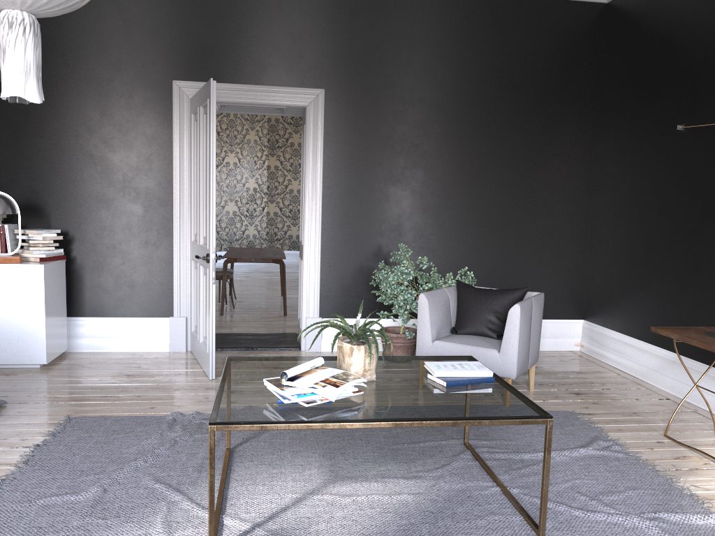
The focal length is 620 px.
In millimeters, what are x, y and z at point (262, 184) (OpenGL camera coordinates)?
(-2259, 2271, -14670)

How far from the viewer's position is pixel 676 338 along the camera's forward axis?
381cm

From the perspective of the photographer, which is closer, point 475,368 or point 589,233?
point 475,368

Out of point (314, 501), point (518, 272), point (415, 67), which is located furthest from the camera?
point (518, 272)

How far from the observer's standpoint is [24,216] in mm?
5635

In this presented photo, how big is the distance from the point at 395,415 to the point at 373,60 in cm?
424

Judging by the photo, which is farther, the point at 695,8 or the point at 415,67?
the point at 415,67

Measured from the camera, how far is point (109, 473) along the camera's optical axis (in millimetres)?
3240

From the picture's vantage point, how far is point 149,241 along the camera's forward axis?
19.1 feet

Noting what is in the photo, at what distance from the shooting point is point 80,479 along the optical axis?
3.17 meters

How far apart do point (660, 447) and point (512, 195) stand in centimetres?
308

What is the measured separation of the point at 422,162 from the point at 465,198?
1.84ft

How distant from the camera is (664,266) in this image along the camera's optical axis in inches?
205

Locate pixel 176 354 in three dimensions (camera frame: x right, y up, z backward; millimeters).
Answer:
(-1704, -701, -5820)

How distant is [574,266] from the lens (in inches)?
254

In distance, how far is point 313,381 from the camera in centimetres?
271

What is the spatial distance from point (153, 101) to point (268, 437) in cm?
346

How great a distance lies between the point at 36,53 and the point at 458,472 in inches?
115

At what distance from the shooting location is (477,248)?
20.6 ft

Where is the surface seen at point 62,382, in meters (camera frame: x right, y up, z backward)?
(-2.30, -0.80, -4.83)

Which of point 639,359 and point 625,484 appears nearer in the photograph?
point 625,484

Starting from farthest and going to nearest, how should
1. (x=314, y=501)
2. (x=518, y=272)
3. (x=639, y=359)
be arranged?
(x=518, y=272)
(x=639, y=359)
(x=314, y=501)

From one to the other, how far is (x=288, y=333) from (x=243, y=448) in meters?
3.20
